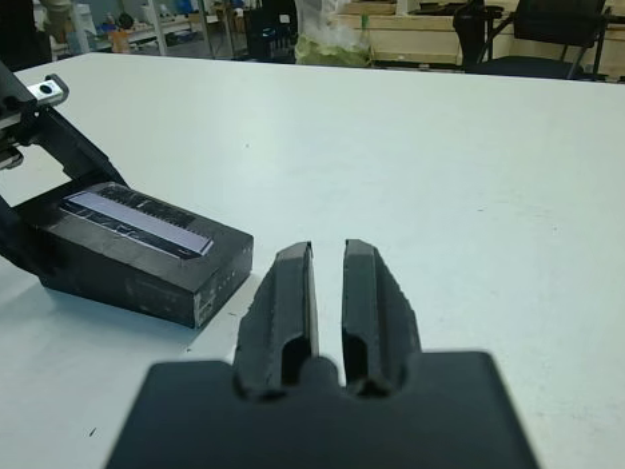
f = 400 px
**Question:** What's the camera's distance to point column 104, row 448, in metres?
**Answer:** Approximately 0.147 metres

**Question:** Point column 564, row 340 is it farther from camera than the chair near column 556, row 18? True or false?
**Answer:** False

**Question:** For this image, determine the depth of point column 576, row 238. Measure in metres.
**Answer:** Approximately 0.246 metres

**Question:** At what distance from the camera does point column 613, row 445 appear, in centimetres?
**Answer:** Approximately 13.5 centimetres

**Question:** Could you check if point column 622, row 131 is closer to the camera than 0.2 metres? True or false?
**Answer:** False

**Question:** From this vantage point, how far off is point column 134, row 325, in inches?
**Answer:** Approximately 7.9 inches

